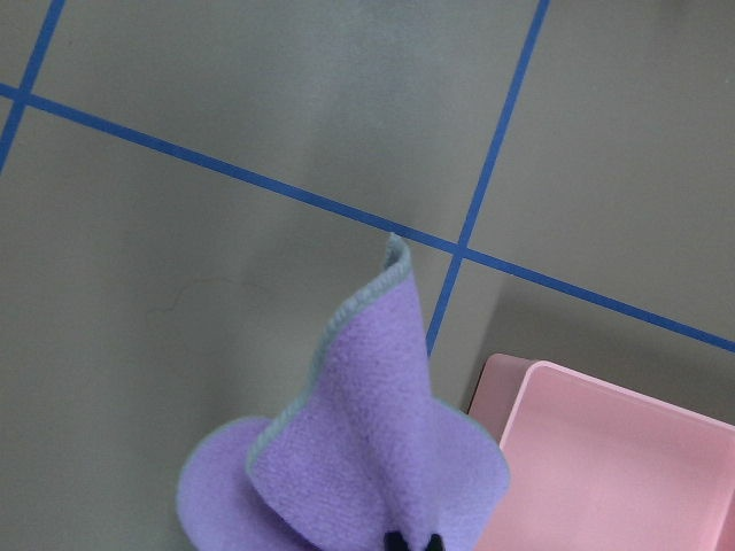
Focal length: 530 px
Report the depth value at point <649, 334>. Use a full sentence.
Point <649, 334> lies at roughly 52.5 cm from the camera.

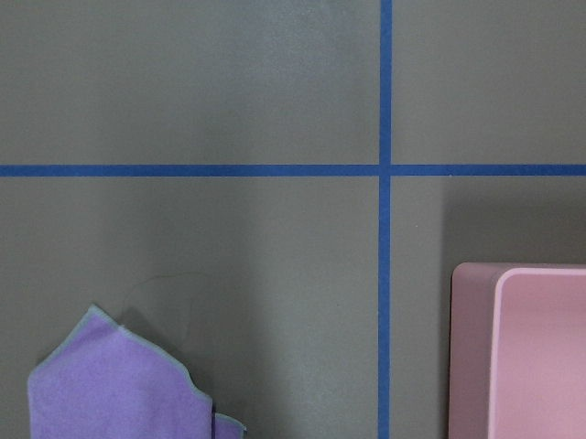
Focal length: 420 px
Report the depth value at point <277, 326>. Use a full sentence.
Point <277, 326> lies at roughly 36.8 cm from the camera.

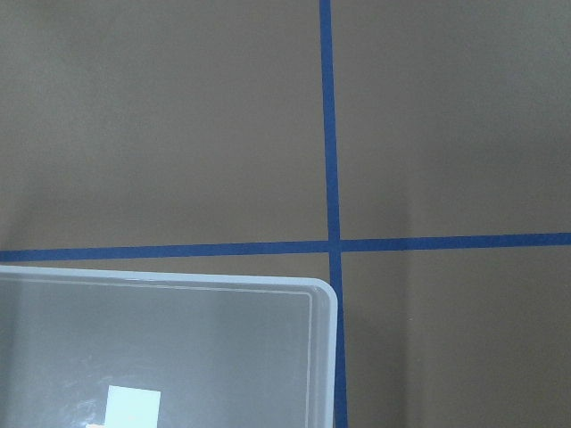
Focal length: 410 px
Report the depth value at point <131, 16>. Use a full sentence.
Point <131, 16> lies at roughly 38.0 cm from the camera.

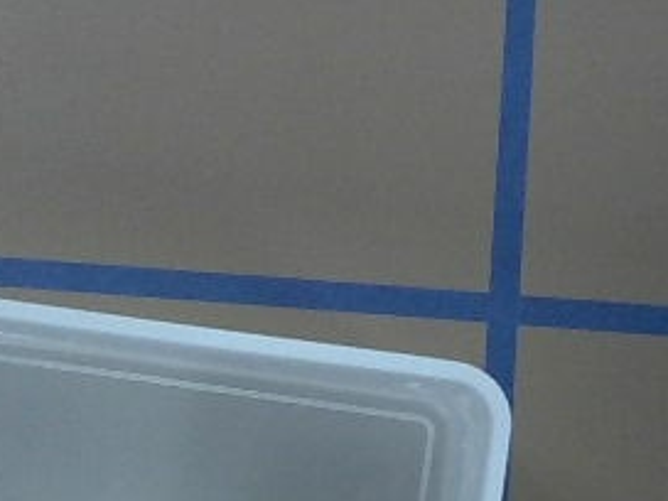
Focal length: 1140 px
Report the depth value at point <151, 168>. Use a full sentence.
Point <151, 168> lies at roughly 38.4 cm from the camera.

